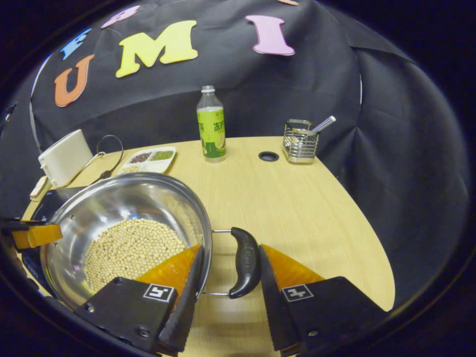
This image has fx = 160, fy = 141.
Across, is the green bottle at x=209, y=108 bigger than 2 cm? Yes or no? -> Yes.
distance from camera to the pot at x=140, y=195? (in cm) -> ~22.1 cm.
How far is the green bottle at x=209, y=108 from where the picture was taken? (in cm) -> ~30.9 cm.
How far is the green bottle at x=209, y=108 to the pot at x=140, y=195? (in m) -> ~0.241 m.
